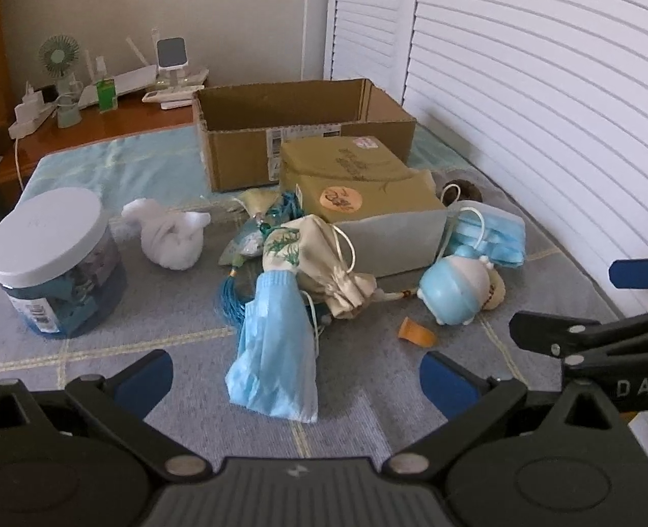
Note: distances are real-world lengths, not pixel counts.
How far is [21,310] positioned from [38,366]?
4.1 cm

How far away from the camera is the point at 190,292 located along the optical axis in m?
0.268

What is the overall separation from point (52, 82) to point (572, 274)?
3.404ft

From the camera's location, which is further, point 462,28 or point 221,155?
point 462,28

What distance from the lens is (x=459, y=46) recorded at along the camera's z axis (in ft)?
1.443

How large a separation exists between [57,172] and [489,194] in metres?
0.528

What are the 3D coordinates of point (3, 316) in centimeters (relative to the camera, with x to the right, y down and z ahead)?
(-26.2, 4.4, 22.6)

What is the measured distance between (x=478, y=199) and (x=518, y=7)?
0.246m

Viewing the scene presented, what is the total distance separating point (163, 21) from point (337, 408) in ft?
3.263

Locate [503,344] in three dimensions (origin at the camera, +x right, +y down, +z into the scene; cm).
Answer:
(13.1, 5.8, 24.9)

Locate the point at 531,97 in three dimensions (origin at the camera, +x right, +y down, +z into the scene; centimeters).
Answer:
(24.0, -18.7, 35.4)

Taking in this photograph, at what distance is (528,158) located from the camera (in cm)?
38.6

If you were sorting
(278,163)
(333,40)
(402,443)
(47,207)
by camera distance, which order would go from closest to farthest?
(402,443) < (47,207) < (278,163) < (333,40)

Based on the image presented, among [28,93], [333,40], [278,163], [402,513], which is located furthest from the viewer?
[333,40]

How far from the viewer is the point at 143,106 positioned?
711 mm

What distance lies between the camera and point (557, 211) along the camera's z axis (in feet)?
1.181

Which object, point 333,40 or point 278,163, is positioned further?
point 333,40

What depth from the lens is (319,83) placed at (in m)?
0.445

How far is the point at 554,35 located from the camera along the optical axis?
29.3cm

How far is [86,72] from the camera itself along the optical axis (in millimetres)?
762

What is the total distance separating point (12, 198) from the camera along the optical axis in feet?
1.775

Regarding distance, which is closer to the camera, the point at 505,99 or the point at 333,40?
the point at 505,99

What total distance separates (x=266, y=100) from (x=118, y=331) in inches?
13.06
